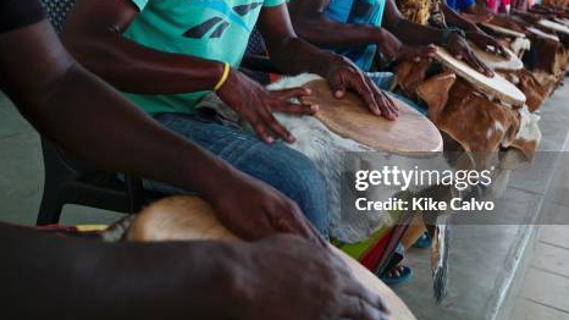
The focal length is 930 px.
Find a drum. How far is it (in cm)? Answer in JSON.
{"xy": [340, 160], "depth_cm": 212.2}
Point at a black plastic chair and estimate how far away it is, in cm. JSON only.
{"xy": [72, 169], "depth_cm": 232.5}
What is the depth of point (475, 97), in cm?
299.5
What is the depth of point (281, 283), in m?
1.42
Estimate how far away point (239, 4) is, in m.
2.52
